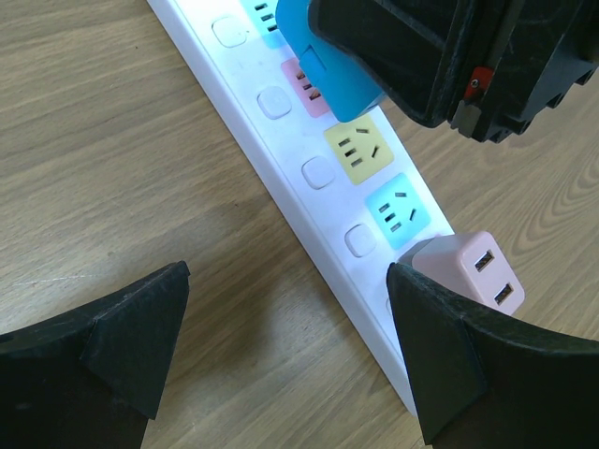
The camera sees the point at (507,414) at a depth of 6.7 cm.
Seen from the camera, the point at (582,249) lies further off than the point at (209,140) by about 10.6 cm.
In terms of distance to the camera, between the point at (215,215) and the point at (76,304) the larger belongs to the point at (215,215).
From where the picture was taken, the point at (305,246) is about 20.3 cm away.
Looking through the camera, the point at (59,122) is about 17.4 cm away.
